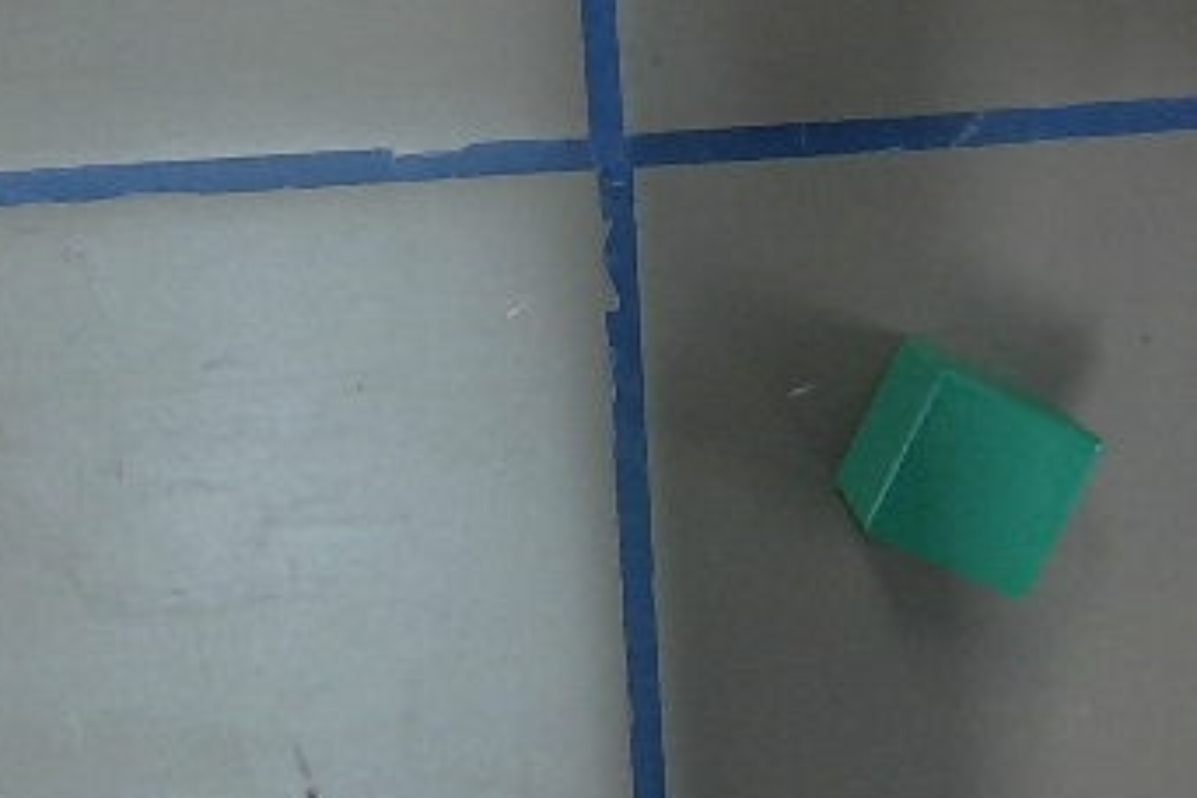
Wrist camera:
Relative to the camera, the green cube sits at a depth of 0.434 meters.
The green cube is approximately 0.060 meters in width.
